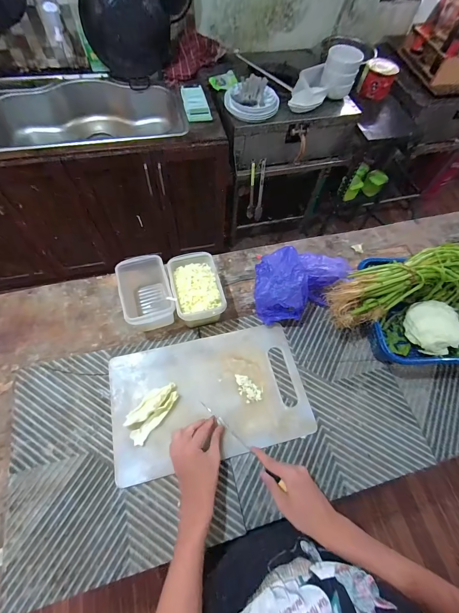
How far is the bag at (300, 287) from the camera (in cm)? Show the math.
Edges: (255, 270), (351, 270)
Physical span: about 22.2 cm
Span in the image = 351 - 255 = 96 px
Focal length: about 280 px
Depth = focal length * physical span / span in the image = 280 * 22.2 / 96 = 64.8 cm
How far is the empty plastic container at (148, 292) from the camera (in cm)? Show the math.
Edges: (137, 256), (153, 330)
Physical span: about 17.5 cm
Span in the image = sqrt((153 - 137)^2 + (330 - 256)^2) = 76 px
Depth = focal length * physical span / span in the image = 280 * 17.5 / 76 = 64.5 cm
